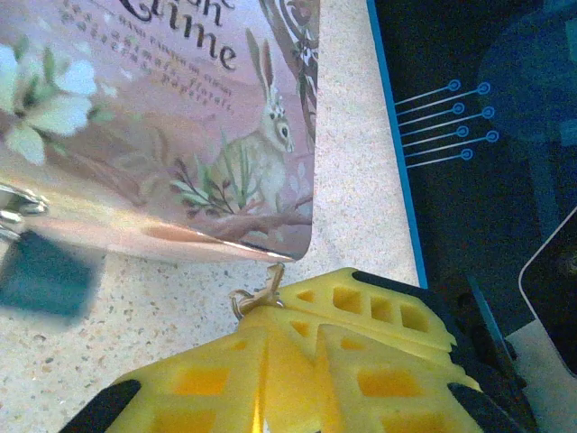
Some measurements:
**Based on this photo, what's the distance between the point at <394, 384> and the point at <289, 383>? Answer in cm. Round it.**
3 cm.

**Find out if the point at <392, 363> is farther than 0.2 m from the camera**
No.

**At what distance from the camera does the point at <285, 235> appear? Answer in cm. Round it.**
16 cm.

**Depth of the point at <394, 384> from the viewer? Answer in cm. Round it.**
7 cm.

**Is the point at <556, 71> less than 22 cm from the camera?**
No.

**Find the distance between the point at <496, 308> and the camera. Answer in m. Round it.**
0.57 m.

